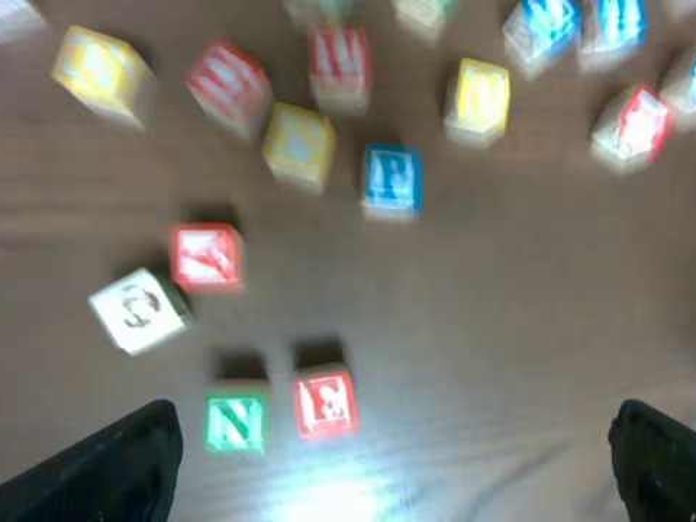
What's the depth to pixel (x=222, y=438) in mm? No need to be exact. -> Around 243 mm
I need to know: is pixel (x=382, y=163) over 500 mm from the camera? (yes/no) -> No
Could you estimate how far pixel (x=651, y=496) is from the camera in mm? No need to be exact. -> Around 73 mm
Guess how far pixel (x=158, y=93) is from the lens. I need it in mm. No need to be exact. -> Around 279 mm
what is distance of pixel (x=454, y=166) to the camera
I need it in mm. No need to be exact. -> Around 290 mm
